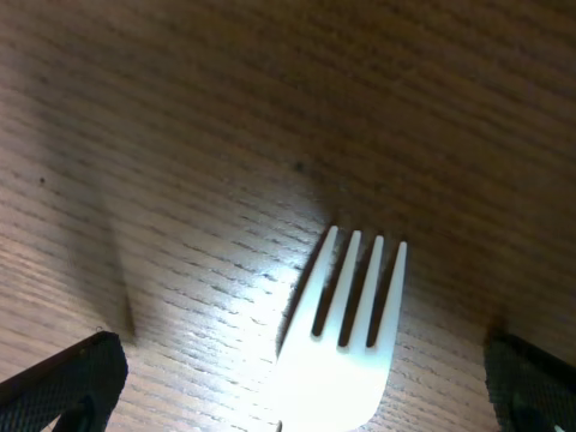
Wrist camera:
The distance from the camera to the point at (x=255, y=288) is 9.2 centimetres.
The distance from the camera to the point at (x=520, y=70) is 7.0 centimetres.
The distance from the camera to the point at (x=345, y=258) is 8.8 centimetres.
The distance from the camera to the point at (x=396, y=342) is 9.5 centimetres.
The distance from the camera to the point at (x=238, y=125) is 7.8 centimetres.
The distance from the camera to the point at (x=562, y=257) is 8.3 centimetres.
